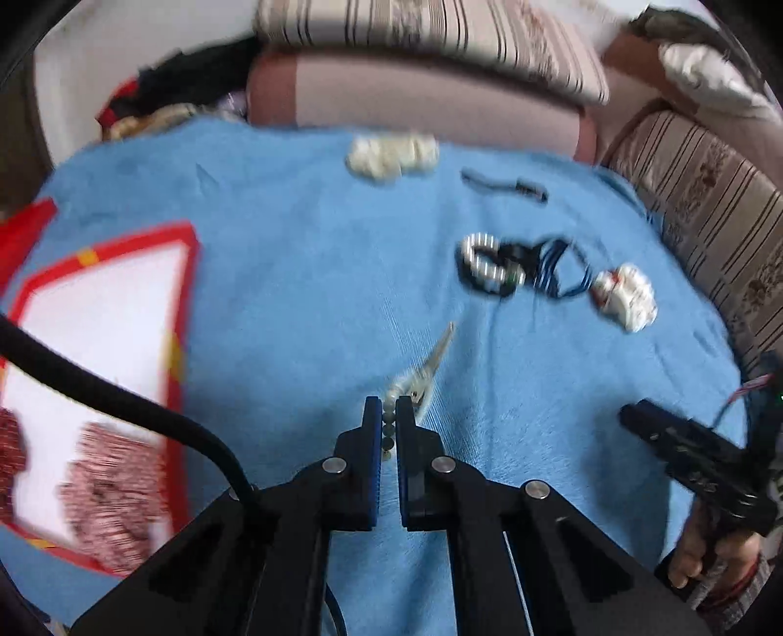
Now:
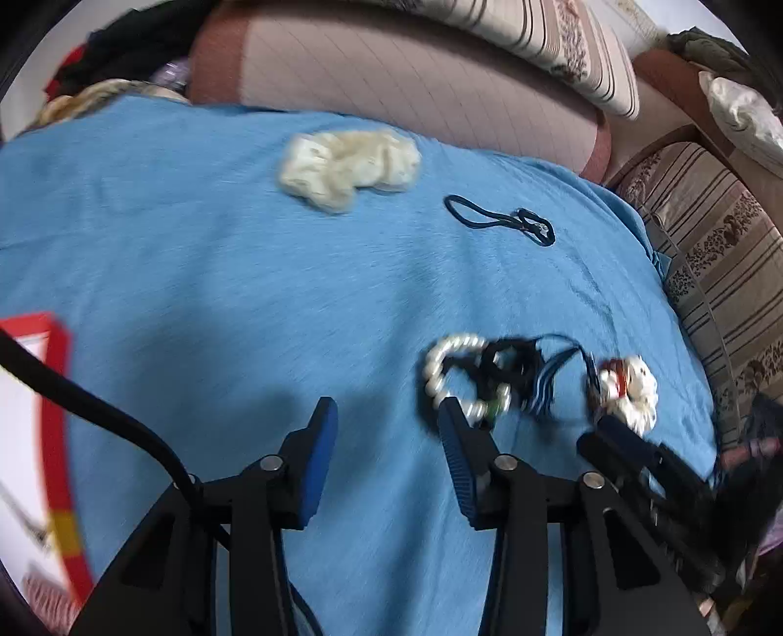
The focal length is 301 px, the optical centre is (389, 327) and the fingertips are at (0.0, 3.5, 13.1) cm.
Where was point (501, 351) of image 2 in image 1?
[512, 248]
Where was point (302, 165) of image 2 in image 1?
[363, 152]
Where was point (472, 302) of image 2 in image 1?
[488, 228]
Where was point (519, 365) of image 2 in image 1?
[527, 255]
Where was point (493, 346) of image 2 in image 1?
[506, 246]
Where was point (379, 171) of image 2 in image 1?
[414, 156]
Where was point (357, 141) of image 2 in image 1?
[395, 138]
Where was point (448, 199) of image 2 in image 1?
[463, 173]
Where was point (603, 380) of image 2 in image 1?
[600, 277]
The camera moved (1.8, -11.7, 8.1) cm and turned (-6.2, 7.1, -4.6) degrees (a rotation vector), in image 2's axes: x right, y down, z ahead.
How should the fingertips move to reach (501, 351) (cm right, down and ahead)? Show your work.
In image 1: (512, 248)
Lens distortion: too large to triangulate
Estimated depth ≈ 19.1 cm
Right of the camera ≈ 7.5 cm
Down from the camera ≈ 1.6 cm
From the fingertips = (right, down, depth) - fingertips = (7.5, 1.6, 19.1) - (0.0, 3.5, 13.1) = (7.5, -1.9, 6.0) cm
Between the fingers? no
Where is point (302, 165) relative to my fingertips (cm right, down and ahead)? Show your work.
In image 1: (363, 152)
Lens distortion: too large to triangulate
Estimated depth ≈ 20.9 cm
Right of the camera ≈ -6.9 cm
Down from the camera ≈ -13.0 cm
From the fingertips = (right, down, depth) - fingertips = (-6.9, -13.0, 20.9) - (0.0, 3.5, 13.1) = (-6.9, -16.5, 7.8) cm
Between the fingers? no
